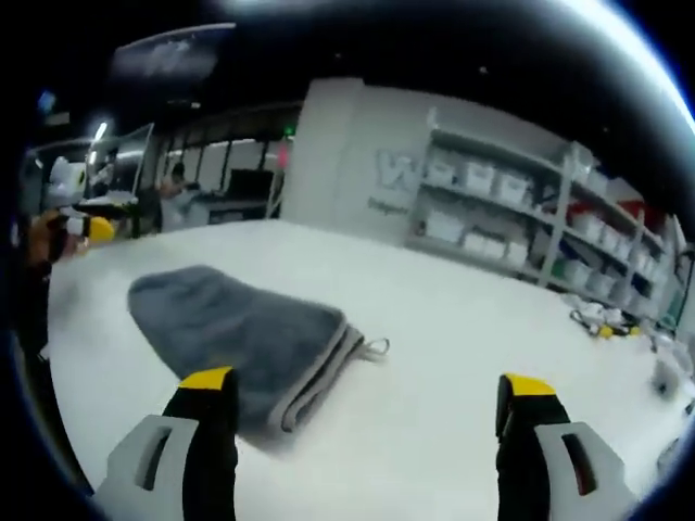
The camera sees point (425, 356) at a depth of 0.9 ft.
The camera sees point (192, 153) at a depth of 11.7 ft.
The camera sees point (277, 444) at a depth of 0.4 ft.
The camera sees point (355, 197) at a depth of 8.5 ft.
